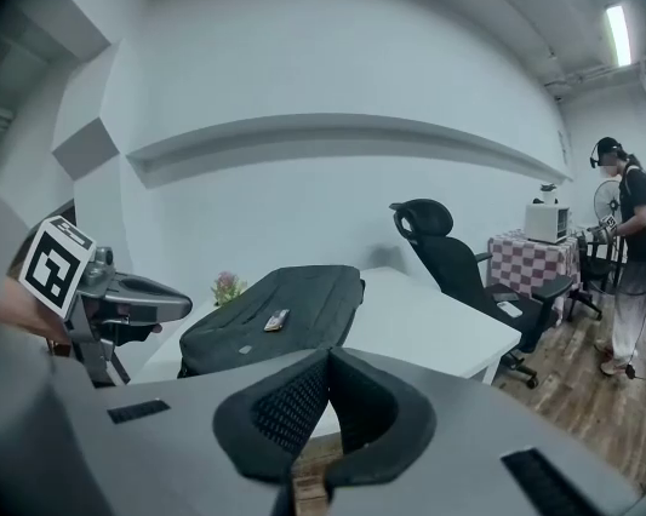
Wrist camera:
Can you tell how far the spot at pixel (314, 190) is from the camera? In cm, please. Just the number.

89.1

What's the camera's distance to the spot at pixel (395, 133)? In cm, please. Just the number.

91.3

Camera-to-backpack seen at (273, 309) range? In cm, please. Just the number.

44.2

